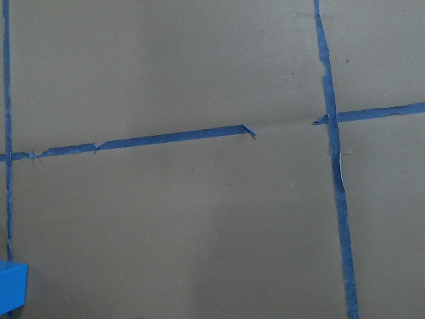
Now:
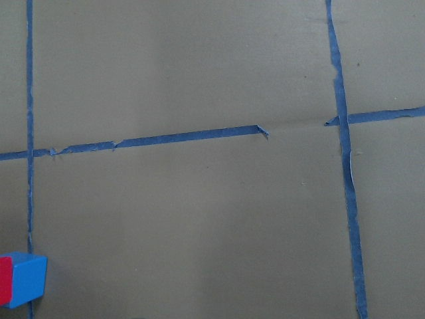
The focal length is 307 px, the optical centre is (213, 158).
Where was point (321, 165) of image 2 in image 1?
[310, 166]
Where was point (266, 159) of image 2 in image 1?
[254, 160]
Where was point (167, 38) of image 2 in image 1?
[150, 34]
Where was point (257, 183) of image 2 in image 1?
[244, 185]
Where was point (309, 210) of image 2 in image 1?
[299, 212]
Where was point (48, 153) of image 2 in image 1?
[27, 157]
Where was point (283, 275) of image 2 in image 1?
[273, 280]
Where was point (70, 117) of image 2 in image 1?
[49, 119]
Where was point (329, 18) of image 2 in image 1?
[317, 13]
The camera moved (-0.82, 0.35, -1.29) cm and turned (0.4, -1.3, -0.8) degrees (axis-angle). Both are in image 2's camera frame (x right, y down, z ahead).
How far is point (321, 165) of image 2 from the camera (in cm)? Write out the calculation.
Match in image 1: (310, 166)
Lens distortion: small
With the camera's turn undone = (310, 166) rotated by (-0.4, 1.3, 0.8) degrees = (318, 170)
Shift in y = 170 - 165 = 5 px, too small to triangulate
Estimated depth ≈ 32.5 cm
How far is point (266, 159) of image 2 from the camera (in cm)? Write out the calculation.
Match in image 1: (254, 160)
Lens distortion: small
With the camera's turn undone = (254, 160) rotated by (-0.4, 1.3, 0.8) degrees = (261, 163)
Shift in x = 261 - 266 = -5 px, too small to triangulate
Estimated depth ≈ 33.9 cm
